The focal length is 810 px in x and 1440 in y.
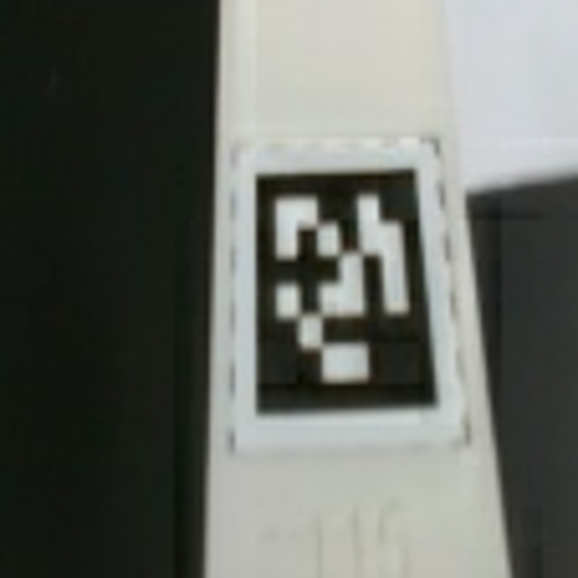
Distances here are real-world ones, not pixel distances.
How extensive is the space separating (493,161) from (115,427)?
0.11m

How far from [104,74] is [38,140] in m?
0.02

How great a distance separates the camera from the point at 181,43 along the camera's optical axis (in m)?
0.23

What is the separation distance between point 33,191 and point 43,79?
0.065ft

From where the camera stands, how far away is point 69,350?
21.0 cm

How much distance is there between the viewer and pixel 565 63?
23.9 centimetres

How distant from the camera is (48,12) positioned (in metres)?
0.23

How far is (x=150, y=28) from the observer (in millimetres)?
233

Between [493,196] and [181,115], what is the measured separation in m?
0.09

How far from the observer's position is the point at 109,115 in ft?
0.74

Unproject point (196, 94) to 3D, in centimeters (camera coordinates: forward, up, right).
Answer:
(22.9, 3.1, -2.6)

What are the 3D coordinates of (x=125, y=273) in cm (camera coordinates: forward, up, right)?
(21.6, 0.2, -4.4)

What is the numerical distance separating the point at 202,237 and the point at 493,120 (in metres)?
0.09

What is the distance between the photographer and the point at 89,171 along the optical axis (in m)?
0.22

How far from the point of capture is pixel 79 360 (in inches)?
8.27

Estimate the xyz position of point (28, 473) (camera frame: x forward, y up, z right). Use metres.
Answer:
(0.203, -0.026, -0.065)

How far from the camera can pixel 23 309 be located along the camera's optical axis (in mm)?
212
